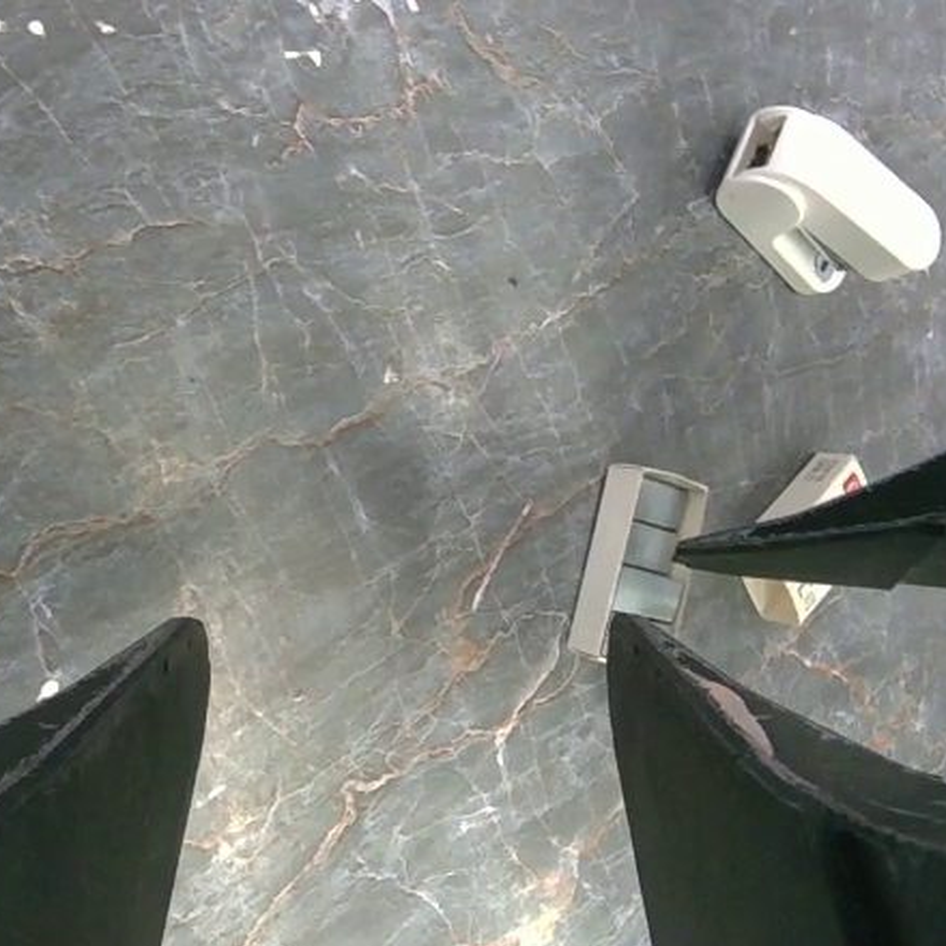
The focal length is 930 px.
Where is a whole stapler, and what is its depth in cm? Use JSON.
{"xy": [824, 196], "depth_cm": 26.2}
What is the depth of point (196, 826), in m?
0.213
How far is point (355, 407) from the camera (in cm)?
22.5
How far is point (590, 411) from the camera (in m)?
0.265
